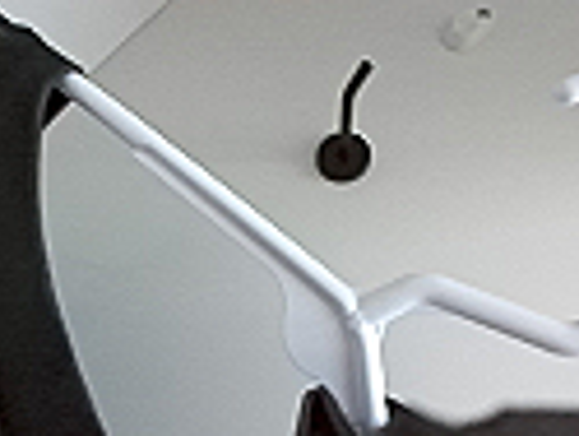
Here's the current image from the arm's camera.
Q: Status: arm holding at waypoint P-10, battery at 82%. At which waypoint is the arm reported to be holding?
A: Waypoint P-10.
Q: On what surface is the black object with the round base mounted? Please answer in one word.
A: Wall
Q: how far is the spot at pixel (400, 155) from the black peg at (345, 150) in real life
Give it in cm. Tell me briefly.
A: Roughly 4.3 cm in a straight line.
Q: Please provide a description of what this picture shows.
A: A thin white hanger-like frame extends across the view between dark shapes at the edges, with a black peg fixed to a pale wall behind it.
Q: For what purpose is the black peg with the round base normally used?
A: Hanging up items.
